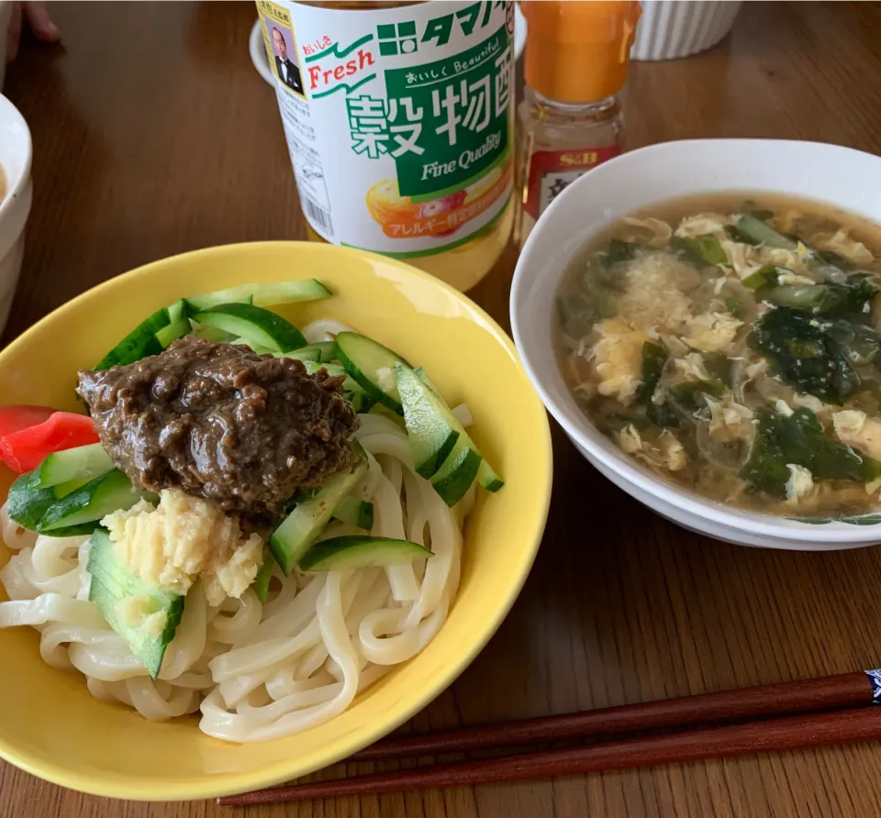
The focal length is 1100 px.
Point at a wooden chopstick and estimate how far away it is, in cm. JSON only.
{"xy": [637, 718], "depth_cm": 31.8}
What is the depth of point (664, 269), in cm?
38.6
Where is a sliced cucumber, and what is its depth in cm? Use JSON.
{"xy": [262, 293], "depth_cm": 38.3}
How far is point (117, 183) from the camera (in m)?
0.507
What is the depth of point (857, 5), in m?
0.594
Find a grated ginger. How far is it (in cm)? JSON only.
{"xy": [185, 546], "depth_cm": 30.5}
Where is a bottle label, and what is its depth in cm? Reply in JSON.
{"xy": [560, 173], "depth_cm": 44.0}
